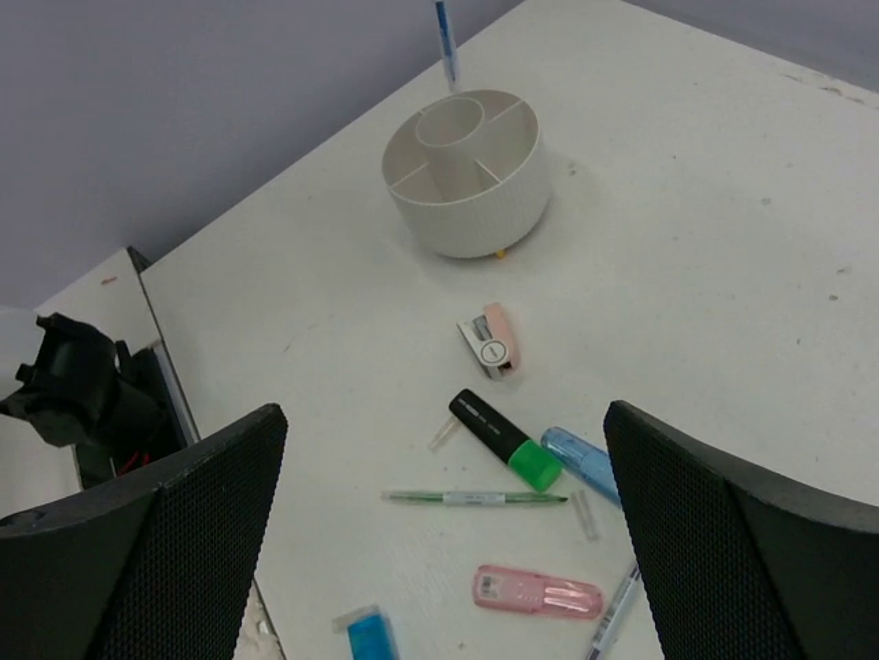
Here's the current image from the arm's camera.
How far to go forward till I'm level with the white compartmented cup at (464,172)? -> 33.0 centimetres.
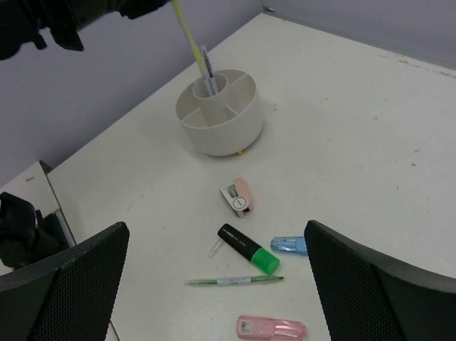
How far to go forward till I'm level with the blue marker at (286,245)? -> 12.1 centimetres.
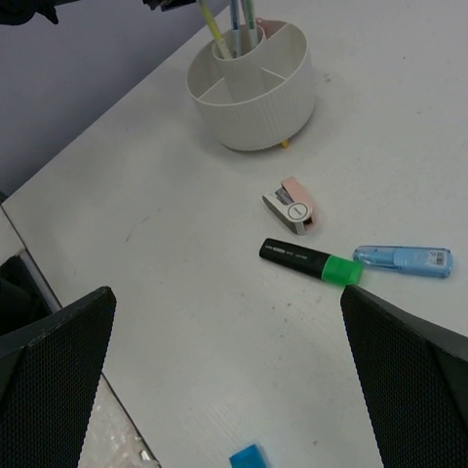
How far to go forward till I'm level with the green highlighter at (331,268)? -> 13.0 centimetres.
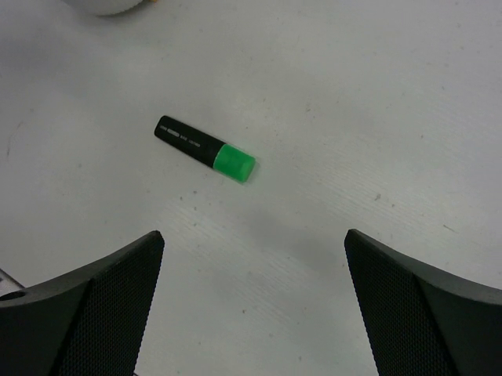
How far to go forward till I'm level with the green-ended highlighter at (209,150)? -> 13.1 centimetres.
